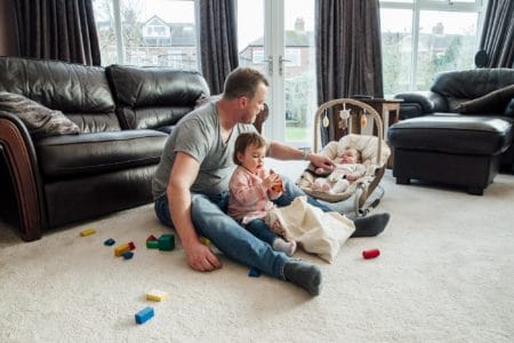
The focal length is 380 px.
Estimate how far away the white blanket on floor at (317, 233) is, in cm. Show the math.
Edges: (273, 209), (343, 244)
Actual span ≈ 34.7 cm
Span in the image = √((343 − 273)² + (244 − 209)²) = 78 px
Distance from the camera = focal length × actual span / span in the image = 380 × 34.7 / 78 = 169.1 cm
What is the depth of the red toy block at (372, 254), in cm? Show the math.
Edges: (362, 255), (380, 252)
Actual span ≈ 7.7 cm
Span in the image = √((380 − 362)² + (255 − 252)²) = 18 px
Distance from the camera = focal length × actual span / span in the image = 380 × 7.7 / 18 = 162.6 cm
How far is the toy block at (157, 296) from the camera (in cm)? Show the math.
Edges: (145, 294), (165, 298)
Actual span ≈ 7.0 cm
Span in the image = √((165 − 145)² + (298 − 294)²) = 20 px
Distance from the camera = focal length × actual span / span in the image = 380 × 7.0 / 20 = 133.0 cm
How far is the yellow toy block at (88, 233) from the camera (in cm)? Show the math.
Edges: (79, 234), (95, 230)
Actual span ≈ 8.4 cm
Span in the image = √((95 − 79)² + (234 − 230)²) = 16 px
Distance from the camera = focal length × actual span / span in the image = 380 × 8.4 / 16 = 199.5 cm
